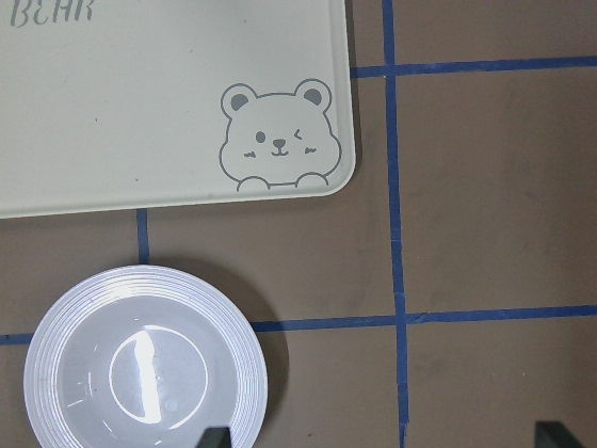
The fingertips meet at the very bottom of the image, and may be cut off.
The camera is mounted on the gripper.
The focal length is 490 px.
Q: the plate located at (143,357) less than 70 centimetres from the end effector fingertips
A: yes
